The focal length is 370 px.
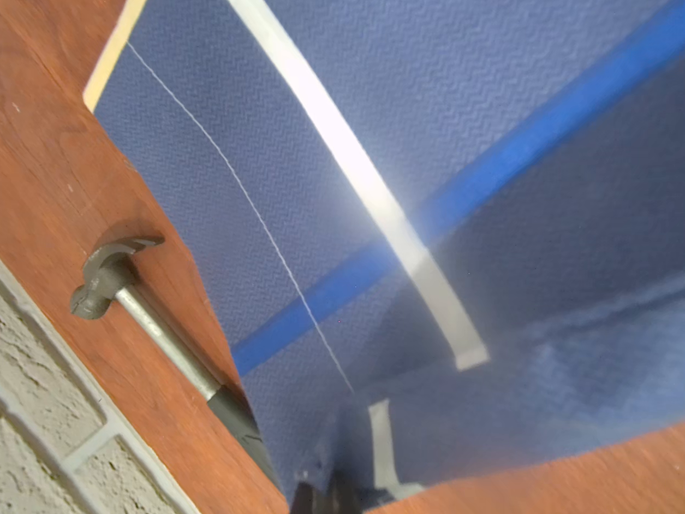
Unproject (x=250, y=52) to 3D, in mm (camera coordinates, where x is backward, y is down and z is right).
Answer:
(-118, -61, -30)

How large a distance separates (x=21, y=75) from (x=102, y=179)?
63 mm

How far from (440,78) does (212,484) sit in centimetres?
23.9

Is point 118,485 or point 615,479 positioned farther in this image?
point 118,485

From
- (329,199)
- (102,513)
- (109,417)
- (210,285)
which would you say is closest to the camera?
(329,199)

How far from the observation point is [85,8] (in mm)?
149

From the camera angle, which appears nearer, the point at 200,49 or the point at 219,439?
the point at 200,49

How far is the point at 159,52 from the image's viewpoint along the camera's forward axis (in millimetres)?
136

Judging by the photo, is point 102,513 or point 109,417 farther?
point 109,417

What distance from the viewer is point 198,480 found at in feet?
0.735

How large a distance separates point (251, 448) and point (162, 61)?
165mm

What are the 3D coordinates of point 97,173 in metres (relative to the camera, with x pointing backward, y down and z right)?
(-0.177, -0.038, -0.120)

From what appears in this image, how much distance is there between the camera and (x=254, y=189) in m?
0.138

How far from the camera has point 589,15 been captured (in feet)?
0.265

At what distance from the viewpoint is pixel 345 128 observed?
11.2cm

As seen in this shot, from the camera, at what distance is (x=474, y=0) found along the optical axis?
88 millimetres

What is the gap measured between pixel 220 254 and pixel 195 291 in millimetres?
29

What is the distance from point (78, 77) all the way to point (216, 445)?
190mm

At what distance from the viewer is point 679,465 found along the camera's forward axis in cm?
12.4

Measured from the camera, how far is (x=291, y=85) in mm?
115

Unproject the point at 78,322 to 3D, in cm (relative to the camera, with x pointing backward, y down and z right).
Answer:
(-21.3, 3.7, -15.9)

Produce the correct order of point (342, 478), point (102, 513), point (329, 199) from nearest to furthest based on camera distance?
1. point (342, 478)
2. point (329, 199)
3. point (102, 513)
